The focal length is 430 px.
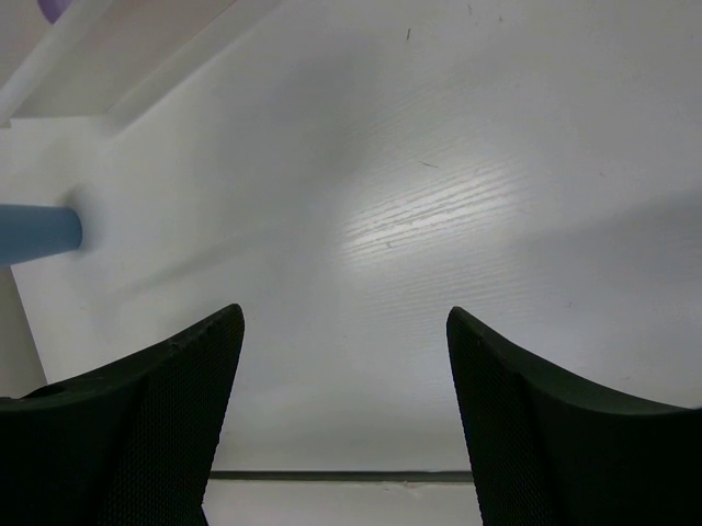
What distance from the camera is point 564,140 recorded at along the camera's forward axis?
0.915 feet

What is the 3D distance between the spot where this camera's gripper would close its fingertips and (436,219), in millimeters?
198

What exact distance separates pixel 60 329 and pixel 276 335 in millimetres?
435

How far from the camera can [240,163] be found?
1.375 feet

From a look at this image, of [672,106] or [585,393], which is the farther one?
[672,106]

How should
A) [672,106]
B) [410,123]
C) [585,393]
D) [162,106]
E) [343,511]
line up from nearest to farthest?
1. [585,393]
2. [672,106]
3. [410,123]
4. [343,511]
5. [162,106]

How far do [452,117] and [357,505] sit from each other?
0.356m

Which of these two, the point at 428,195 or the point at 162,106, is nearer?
the point at 428,195

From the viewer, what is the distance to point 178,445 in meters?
0.097

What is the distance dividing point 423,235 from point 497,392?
248mm

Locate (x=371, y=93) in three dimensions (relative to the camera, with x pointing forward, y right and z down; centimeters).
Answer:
(34.0, 0.8, -13.2)

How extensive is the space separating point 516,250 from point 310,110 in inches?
8.13

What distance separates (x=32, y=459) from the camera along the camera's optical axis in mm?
55

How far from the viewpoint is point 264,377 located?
0.447 m

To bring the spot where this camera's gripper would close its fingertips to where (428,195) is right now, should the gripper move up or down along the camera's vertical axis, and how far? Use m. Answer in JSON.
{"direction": "up", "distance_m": 0.068}

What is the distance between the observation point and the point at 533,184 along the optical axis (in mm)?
292

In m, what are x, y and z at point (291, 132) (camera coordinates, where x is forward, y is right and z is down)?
(0.384, -0.062, -0.114)

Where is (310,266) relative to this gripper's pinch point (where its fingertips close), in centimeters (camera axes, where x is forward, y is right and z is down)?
(24.7, -4.0, -1.3)

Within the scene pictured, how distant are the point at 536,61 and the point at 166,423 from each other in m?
0.296

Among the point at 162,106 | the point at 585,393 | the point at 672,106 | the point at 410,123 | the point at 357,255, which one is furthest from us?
the point at 162,106

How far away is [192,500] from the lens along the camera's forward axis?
10.5 cm

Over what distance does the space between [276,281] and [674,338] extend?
31.8cm

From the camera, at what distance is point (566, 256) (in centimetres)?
28.9

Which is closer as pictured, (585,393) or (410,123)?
(585,393)

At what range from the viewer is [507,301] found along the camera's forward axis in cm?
31.3

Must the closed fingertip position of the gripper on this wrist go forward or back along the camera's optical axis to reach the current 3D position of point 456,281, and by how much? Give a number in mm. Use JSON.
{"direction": "forward", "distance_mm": 180}

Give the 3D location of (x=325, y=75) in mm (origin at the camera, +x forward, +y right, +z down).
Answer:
(358, -30, -154)
